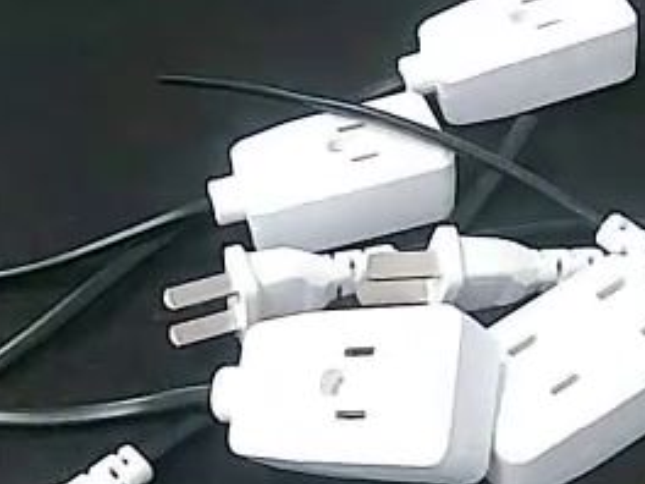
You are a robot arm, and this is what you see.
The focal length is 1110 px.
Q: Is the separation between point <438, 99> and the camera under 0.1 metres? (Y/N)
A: N.
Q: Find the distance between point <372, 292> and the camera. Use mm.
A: Roughly 246 millimetres.
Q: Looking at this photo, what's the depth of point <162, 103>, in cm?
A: Roughly 31.4 centimetres.
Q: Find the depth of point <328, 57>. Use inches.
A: Roughly 12.7 inches.
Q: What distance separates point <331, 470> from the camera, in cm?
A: Roughly 21.0 centimetres.
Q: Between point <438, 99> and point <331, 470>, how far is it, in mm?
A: Roughly 126 millimetres.
